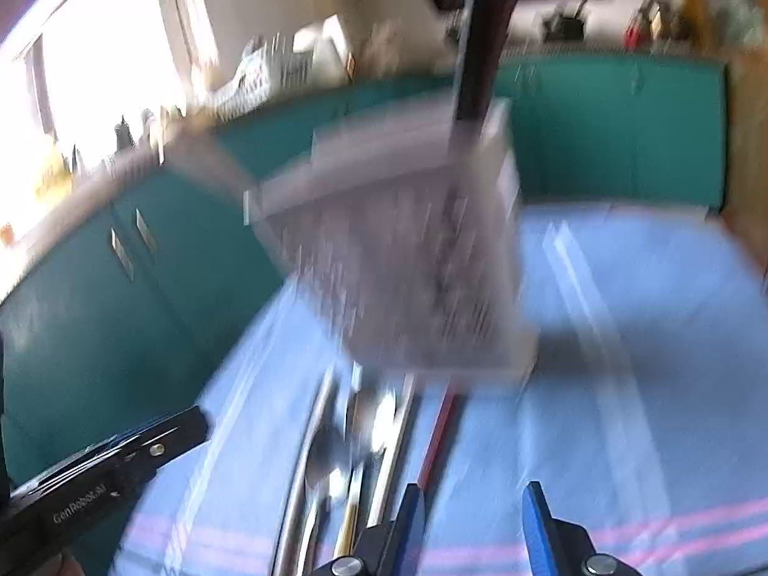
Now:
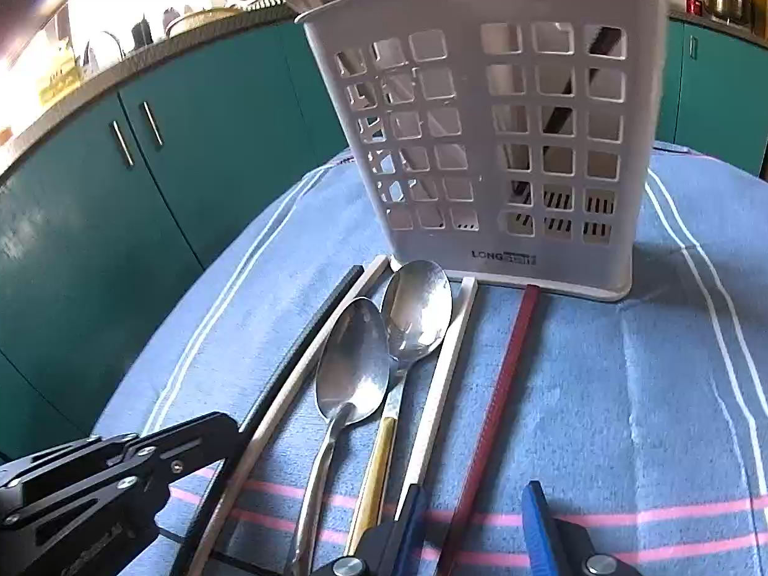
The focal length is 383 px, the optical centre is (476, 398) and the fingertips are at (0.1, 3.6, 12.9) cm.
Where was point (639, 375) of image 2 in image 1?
[534, 442]
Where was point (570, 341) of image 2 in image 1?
[479, 425]
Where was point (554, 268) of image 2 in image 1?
[466, 366]
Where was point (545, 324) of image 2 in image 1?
[462, 413]
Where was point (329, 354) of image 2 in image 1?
[311, 453]
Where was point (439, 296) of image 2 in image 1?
[385, 404]
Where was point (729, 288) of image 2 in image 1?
[629, 347]
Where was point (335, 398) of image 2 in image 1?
[317, 482]
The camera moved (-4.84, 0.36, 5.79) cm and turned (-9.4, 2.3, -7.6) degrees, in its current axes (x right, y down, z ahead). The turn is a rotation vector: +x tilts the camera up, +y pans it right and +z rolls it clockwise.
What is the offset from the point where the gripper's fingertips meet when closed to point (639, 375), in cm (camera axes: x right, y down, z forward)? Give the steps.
In image 1: (534, 442)
Lens distortion: too large to triangulate
Estimated depth ≈ 15.6 cm
Right of the camera ≈ 7.1 cm
Down from the camera ≈ -1.0 cm
Offset = (right, down, depth) - fingertips = (7.1, -1.0, 15.6) - (0.1, 3.6, 12.9) = (7.0, -4.6, 2.7) cm
If I closed now, would that point be between the fingertips? no
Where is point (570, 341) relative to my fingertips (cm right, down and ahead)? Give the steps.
In image 1: (479, 425)
Lens distortion: small
Without the rotation = (479, 425) rotated by (9.4, -2.3, 7.6) degrees = (464, 361)
Shift in x = 464 - 570 = -106 px
Pixels from centre = 464 - 476 = -12 px
Depth = (focal length * move right - pixels from centre * move ahead) / shift = (383 * (-4.84) - (-12) * 5.79) / (-106) = (-1853.72 - (-69.48)) / (-106) = -1784.24 / (-106) = 16.8 cm
Right of the camera = (x - centre x) * depth / focal length = (570 - 476) * 16.8 / 383 = 4.1 cm
Down from the camera = (y - centre y) * depth / focal length = (341 - 398) * 16.8 / 383 = -2.5 cm
Offset = (right, down, depth) - fingertips = (4.1, -2.5, 16.8) - (0.1, 3.6, 12.9) = (4.0, -6.1, 3.9) cm
If I closed now, would that point be between the fingertips? no
